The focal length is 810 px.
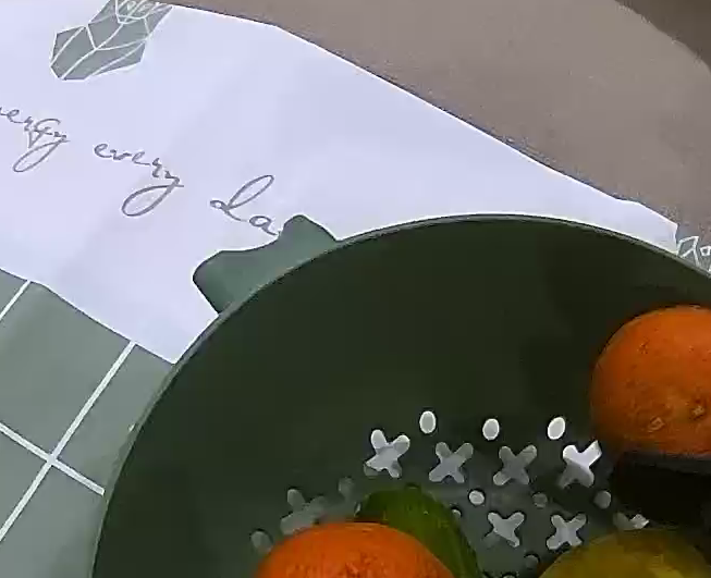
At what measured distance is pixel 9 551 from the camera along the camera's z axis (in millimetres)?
219

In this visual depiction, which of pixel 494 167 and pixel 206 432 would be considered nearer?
pixel 206 432

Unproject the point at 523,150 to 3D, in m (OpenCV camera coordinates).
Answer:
(0.069, -0.059, 0.332)

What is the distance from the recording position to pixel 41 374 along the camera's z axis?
251 millimetres

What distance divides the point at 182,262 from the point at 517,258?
12.5 cm

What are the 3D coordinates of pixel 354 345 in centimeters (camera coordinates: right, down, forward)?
(0.0, 1.5, 21.2)

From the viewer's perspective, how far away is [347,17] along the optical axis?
0.358m

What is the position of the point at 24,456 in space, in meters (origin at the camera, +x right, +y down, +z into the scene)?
(-0.104, 0.050, 0.236)

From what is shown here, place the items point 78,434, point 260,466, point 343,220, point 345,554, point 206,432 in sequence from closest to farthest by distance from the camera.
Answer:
point 345,554
point 206,432
point 260,466
point 78,434
point 343,220

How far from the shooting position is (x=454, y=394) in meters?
0.239

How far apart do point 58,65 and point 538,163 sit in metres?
0.208

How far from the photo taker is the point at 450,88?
13.50 inches

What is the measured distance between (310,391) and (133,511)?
6.6cm

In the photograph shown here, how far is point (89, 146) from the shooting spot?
1.003 feet

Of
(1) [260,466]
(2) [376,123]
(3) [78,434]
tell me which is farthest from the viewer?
(2) [376,123]

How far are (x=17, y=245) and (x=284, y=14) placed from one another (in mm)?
160

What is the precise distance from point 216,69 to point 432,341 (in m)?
0.170

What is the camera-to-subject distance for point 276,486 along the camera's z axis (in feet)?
0.721

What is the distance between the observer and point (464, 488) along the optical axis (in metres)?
0.242

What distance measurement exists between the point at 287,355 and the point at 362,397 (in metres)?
0.039

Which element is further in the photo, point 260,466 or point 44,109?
point 44,109

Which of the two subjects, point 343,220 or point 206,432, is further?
point 343,220

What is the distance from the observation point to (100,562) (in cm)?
14.8
